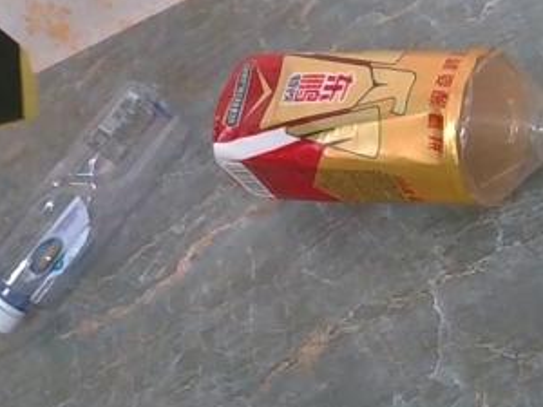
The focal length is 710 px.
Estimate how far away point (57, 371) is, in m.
0.426
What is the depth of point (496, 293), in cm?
28.4
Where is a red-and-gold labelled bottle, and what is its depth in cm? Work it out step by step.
Pixel: (453, 127)
Edge pixels: (419, 51), (419, 201)
Span in the image = 201 - 51 = 150 px
Real span ≈ 6.2 cm
Depth = focal length · real span / span in the image = 710 · 6.2 / 150 = 29.3 cm
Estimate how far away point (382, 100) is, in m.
0.293
